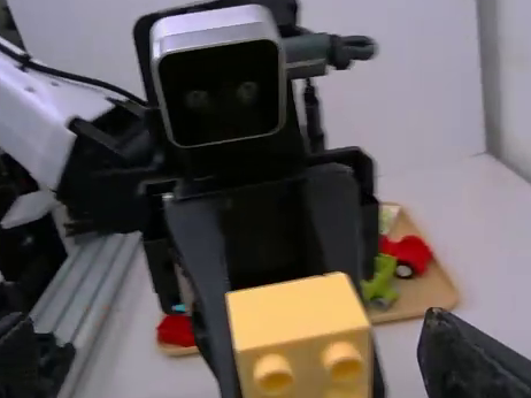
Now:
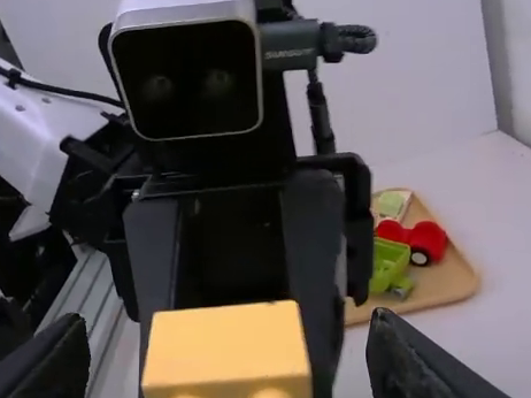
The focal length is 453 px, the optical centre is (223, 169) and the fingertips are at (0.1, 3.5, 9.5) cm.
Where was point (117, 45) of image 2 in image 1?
[164, 66]
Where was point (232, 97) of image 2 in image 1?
[256, 105]
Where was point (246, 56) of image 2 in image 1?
[271, 69]
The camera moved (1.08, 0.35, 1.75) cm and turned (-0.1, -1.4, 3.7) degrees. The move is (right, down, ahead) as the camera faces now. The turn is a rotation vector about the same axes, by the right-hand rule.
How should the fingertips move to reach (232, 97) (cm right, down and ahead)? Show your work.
Same point in image 1: (256, 105)
Lens distortion: small
With the camera's turn undone = (256, 105) rotated by (0.1, 1.4, -3.7) degrees = (263, 102)
Shift in x = 263 - 232 = 31 px
Pixels from centre = 263 - 223 = 40 px
Depth = (focal length * move right - pixels from centre * move ahead) / shift = (453 * 1.08 - 40 * 1.75) / 31 = (489.24 - 70) / 31 = 419.24 / 31 = 13.5 cm
Right of the camera = (x - centre x) * depth / focal length = (232 - 223) * 13.5 / 453 = 0.3 cm
Down from the camera = (y - centre y) * depth / focal length = (97 - 169) * 13.5 / 453 = -2.1 cm
Offset = (right, down, depth) - fingertips = (0.3, -2.1, 13.5) - (0.1, 3.5, 9.5) = (0.2, -5.6, 4.0) cm
Between the fingers? no
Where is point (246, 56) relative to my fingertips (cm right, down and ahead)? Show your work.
Same point in image 1: (271, 69)
Lens distortion: small
With the camera's turn undone = (271, 69) rotated by (0.1, 1.4, -3.7) degrees = (276, 65)
Shift in x = 276 - 246 = 30 px
Pixels from centre = 276 - 223 = 53 px
Depth = (focal length * move right - pixels from centre * move ahead) / shift = (453 * 1.08 - 53 * 1.75) / 30 = (489.24 - 92.75) / 30 = 396.49 / 30 = 13.2 cm
Right of the camera = (x - centre x) * depth / focal length = (246 - 223) * 13.2 / 453 = 0.7 cm
Down from the camera = (y - centre y) * depth / focal length = (56 - 169) * 13.2 / 453 = -3.3 cm
Offset = (right, down, depth) - fingertips = (0.7, -3.3, 13.2) - (0.1, 3.5, 9.5) = (0.6, -6.8, 3.7) cm
Between the fingers? no
